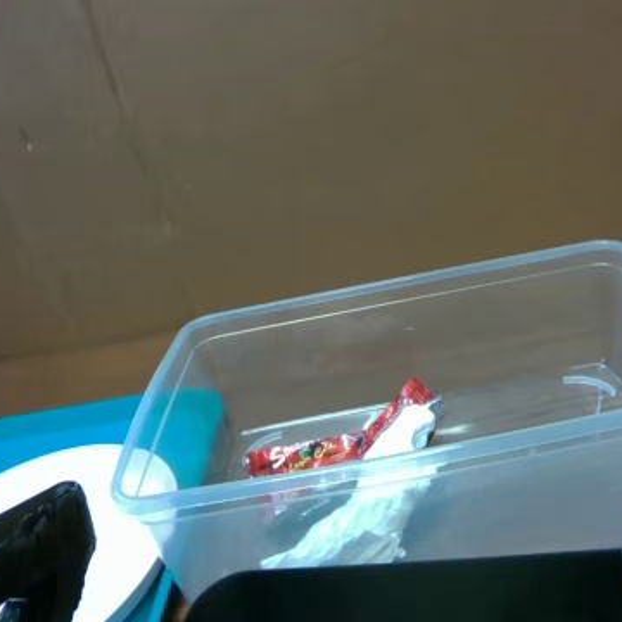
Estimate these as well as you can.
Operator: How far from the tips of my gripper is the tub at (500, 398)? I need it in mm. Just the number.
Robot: 337
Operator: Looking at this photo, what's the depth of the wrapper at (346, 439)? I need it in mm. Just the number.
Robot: 367
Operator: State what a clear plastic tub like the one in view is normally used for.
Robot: storing food or small items
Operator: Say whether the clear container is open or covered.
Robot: The clear container is open, with no lid on top.
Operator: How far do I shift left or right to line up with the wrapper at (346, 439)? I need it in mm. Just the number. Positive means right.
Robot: -8
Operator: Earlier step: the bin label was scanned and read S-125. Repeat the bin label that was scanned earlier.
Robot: S-125
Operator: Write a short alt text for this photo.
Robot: A clear plastic tub holding a red wrapper and a crumpled white item, beside a blue object with something round and white on it.
